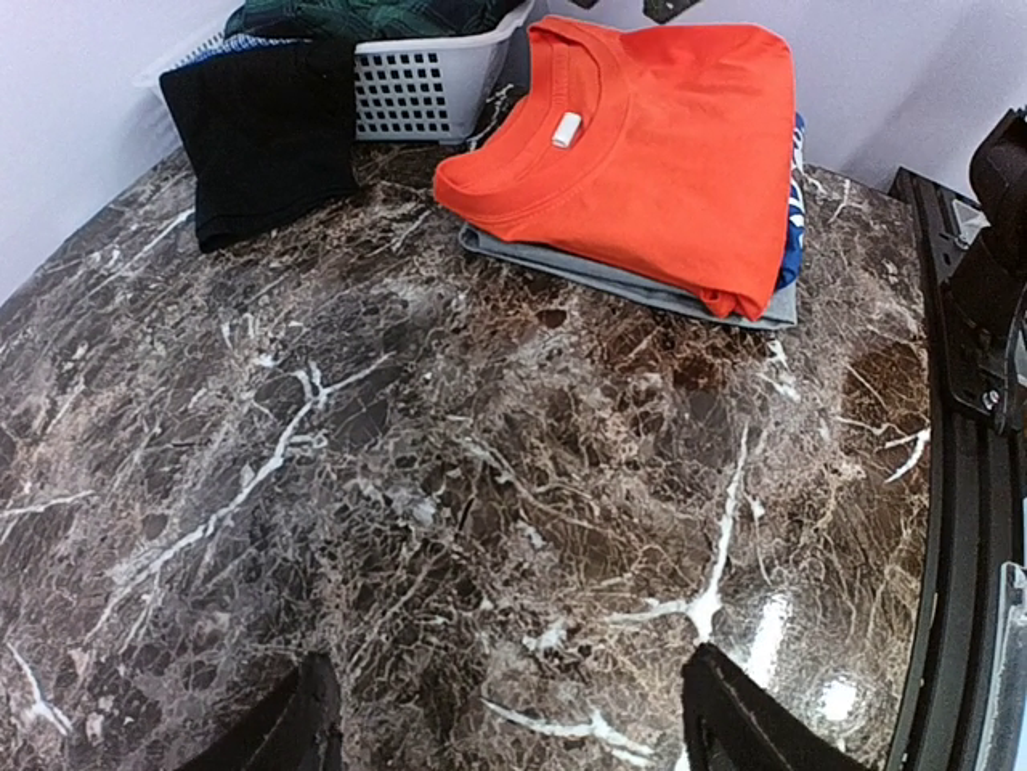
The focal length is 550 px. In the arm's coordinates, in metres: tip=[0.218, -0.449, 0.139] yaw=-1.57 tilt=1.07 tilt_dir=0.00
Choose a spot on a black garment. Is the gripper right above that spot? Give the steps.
Black garment: at (265, 135)
Spot straight below the gripper: (512, 716)
Gap right in the picture ≈ -0.192 m
Gap up in the picture ≈ 0.383 m
Picture right, in the arm's axes = (cos(yaw), sin(yaw)) = (cos(-1.57), sin(-1.57)) = (0.001, -1.000)
Picture up, in the arm's axes = (-sin(yaw), cos(yaw)) = (1.000, 0.001)
Move = gap right × picture right + gap up × picture up = -0.192 × (0.001, -1.000) + 0.383 × (1.000, 0.001) = (0.383, 0.192) m
New position = tip + move = (0.218, -0.449) + (0.383, 0.192) = (0.601, -0.257) m
Distance to move = √(0.383² + 0.192²) = 0.428 m
Lined up (within 0.02 m)? 0.428 ≥ 0.02, so no
